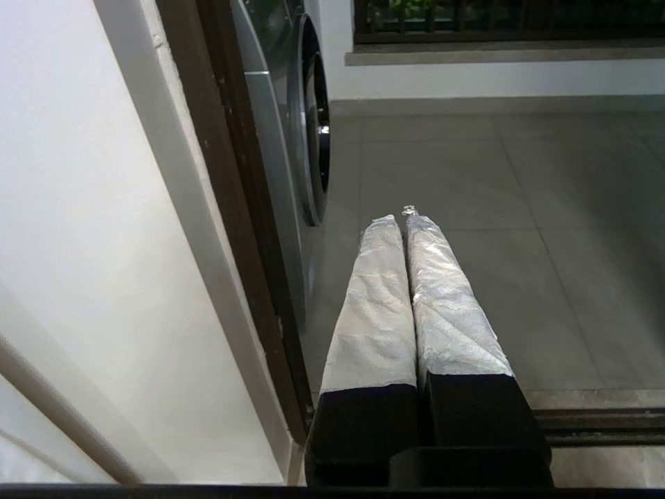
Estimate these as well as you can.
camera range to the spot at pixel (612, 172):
1.71 m
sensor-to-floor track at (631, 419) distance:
0.96 m
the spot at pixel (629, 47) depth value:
2.03 m
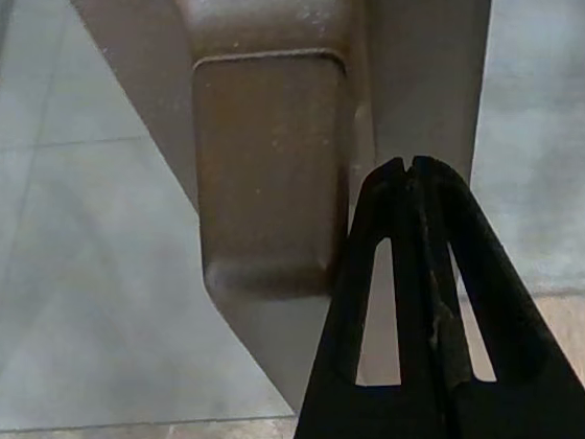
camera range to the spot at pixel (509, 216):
1.23 m
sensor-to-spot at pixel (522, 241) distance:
1.20 m
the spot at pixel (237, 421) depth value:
1.15 m
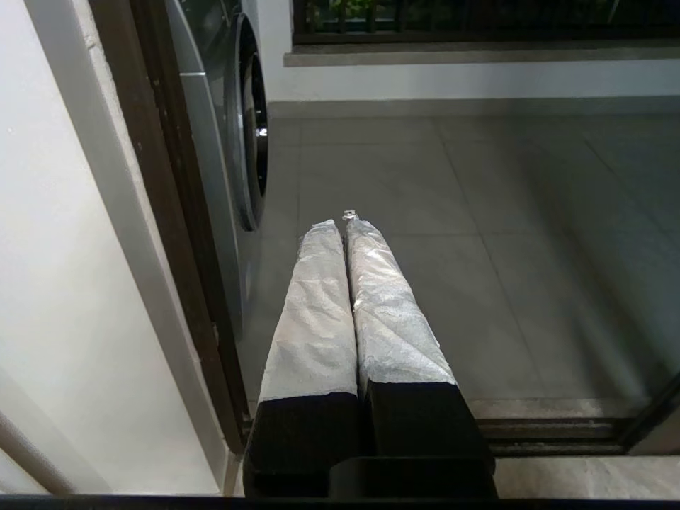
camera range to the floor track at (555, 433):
1.04 m
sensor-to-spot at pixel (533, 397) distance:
1.15 m
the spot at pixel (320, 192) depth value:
1.80 m
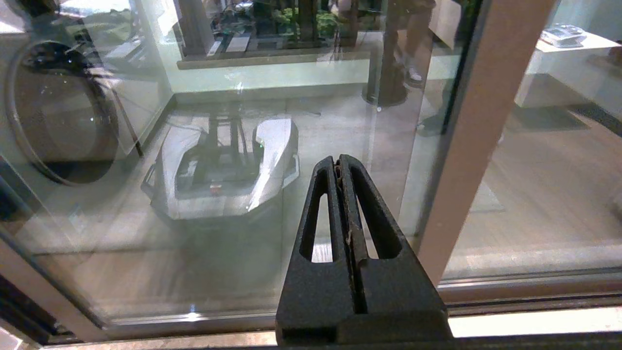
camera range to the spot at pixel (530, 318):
0.96 m
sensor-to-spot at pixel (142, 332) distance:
0.94 m
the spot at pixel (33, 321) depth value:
0.88 m
